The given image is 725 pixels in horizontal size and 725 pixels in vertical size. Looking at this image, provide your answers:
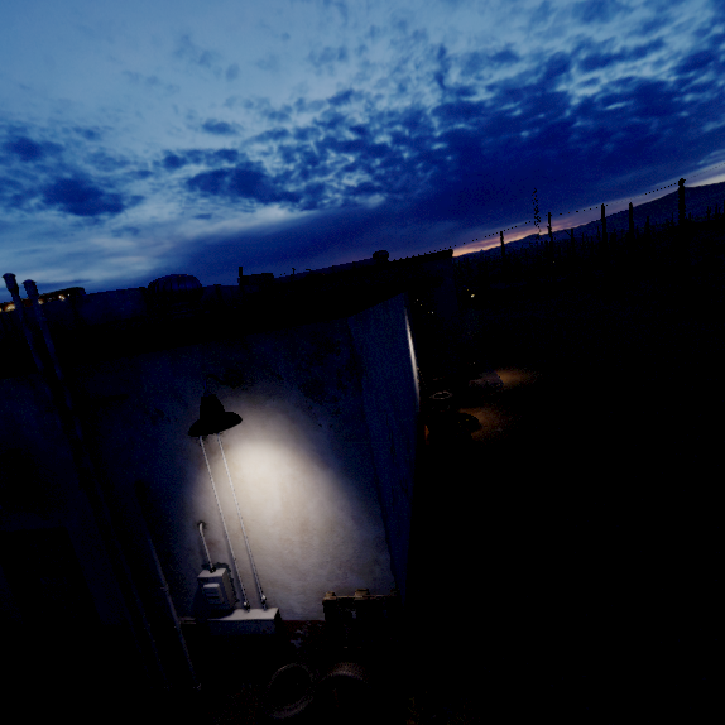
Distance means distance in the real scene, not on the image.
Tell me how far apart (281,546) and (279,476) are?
804 mm

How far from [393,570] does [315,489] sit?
1157 millimetres

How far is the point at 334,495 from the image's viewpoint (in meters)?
3.98

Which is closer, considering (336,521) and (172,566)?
(336,521)

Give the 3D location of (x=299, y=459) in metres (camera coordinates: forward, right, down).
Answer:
(3.96, -0.62, 0.96)

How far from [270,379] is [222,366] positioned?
49 cm

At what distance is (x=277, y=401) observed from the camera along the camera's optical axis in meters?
3.88

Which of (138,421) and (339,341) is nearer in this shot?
(339,341)

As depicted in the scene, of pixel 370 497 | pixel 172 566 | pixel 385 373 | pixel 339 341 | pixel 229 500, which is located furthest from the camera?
pixel 385 373

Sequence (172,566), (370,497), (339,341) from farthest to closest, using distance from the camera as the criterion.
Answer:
(172,566) → (370,497) → (339,341)

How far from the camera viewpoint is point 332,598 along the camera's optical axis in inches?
161

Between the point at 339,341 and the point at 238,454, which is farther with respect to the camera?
the point at 238,454

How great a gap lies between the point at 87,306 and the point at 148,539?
3.01 meters

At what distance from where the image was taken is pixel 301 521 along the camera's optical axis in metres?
4.10

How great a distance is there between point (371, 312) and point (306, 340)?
1662 mm

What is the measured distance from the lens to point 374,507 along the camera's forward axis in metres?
3.94

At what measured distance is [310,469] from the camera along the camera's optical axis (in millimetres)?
3964

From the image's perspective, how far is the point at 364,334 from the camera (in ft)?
14.5

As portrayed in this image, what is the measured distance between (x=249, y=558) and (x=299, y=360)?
2.30 meters

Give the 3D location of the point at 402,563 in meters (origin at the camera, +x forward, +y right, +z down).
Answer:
(4.55, 0.45, 2.31)

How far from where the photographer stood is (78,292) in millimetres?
18661

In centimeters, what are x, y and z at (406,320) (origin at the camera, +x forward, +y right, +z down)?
(1109, 118, -115)

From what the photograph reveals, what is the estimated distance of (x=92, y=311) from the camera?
5.17 m
